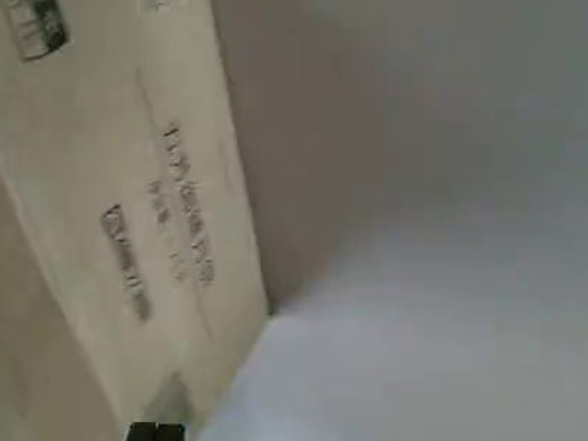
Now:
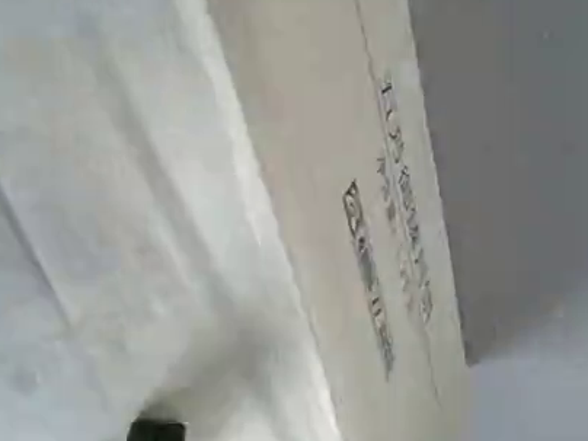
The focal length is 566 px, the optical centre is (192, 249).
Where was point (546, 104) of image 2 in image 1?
[305, 142]
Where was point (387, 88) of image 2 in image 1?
[173, 131]
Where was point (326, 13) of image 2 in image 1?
[99, 100]
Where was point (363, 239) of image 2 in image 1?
[123, 239]
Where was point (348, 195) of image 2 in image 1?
[109, 214]
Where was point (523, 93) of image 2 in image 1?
[291, 133]
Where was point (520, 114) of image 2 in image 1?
[290, 146]
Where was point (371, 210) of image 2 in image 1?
[138, 219]
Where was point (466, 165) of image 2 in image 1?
[259, 175]
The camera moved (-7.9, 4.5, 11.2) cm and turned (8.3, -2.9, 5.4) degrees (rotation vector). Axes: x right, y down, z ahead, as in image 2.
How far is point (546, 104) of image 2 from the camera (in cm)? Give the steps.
Same point in image 1: (305, 142)
Lens distortion: small
With the camera's turn undone = (305, 142) rotated by (-8.3, 2.9, -5.4) degrees = (326, 213)
Parallax in x = 326 − 546 = -220 px
Pixels from centre = 326 − 192 = 134 px
Depth = (focal length × move right − pixels from centre × move ahead) ÷ parallax = (566 × (-7.9) − 134 × 11.2) ÷ (-220) = (-4471.4 − 1500.8) ÷ (-220) = -5972.2 ÷ (-220) = 27.1 cm
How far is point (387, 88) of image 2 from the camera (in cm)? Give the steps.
Same point in image 1: (173, 131)
Lens distortion: small
With the camera's turn undone = (173, 131) rotated by (-8.3, 2.9, -5.4) degrees = (195, 215)
Parallax in x = 195 − 387 = -192 px
Pixels from centre = 195 − 192 = 3 px
Depth = (focal length × move right − pixels from centre × move ahead) ÷ parallax = (566 × (-7.9) − 3 × 11.2) ÷ (-192) = (-4471.4 − 33.6) ÷ (-192) = -4505 ÷ (-192) = 23.5 cm
